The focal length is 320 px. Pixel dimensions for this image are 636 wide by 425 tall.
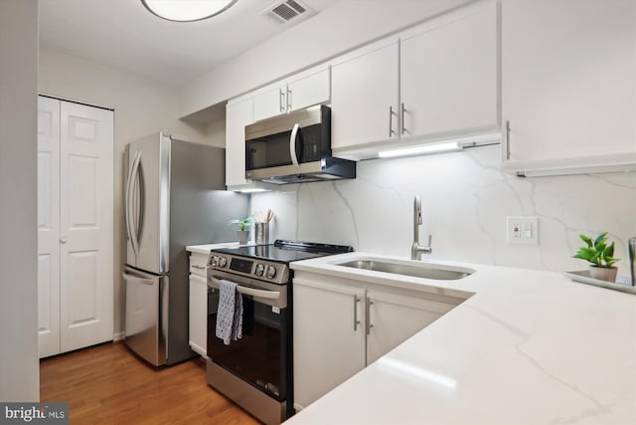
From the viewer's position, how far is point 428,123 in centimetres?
161

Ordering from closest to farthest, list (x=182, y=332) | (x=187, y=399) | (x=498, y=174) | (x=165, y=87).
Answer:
(x=498, y=174)
(x=187, y=399)
(x=182, y=332)
(x=165, y=87)

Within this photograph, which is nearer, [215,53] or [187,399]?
[187,399]

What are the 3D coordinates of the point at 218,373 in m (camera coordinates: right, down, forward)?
(-0.66, 1.07, 2.12)

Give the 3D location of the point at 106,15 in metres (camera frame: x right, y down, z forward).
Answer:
(-1.43, -1.33, 2.17)

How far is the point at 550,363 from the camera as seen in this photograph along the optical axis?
0.57 metres

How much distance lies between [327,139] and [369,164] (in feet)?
1.19

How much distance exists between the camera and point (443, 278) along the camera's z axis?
1.77 metres

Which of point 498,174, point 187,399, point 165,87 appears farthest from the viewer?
point 165,87

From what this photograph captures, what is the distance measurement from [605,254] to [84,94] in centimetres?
375

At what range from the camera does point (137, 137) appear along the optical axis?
10.4ft

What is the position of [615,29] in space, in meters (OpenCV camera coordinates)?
(1.09, -0.67, 1.17)

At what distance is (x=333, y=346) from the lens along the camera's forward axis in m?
1.59

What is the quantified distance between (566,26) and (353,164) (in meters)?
1.31

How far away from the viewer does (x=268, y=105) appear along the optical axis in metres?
2.41

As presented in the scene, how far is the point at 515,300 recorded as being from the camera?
41.1 inches

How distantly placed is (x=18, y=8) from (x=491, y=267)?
80.3 inches

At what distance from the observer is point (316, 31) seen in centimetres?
211

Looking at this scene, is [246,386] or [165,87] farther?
[165,87]

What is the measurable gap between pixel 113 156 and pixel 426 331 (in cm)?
322

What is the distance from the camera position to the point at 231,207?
290 cm

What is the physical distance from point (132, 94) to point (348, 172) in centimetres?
236
